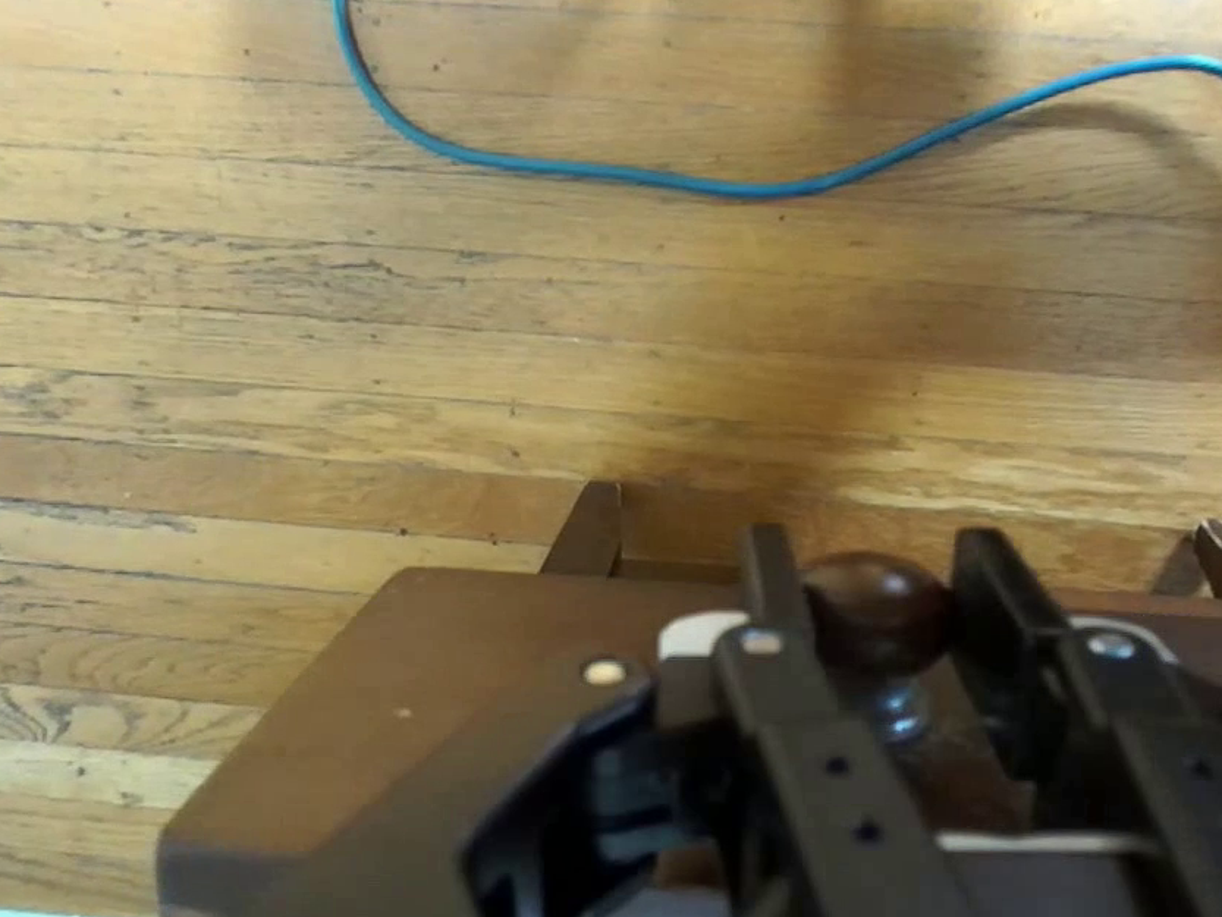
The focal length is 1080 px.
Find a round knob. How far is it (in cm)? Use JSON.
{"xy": [879, 597], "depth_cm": 16.8}
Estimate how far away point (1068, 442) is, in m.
0.75
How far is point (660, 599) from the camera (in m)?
0.20
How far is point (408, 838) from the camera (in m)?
0.09
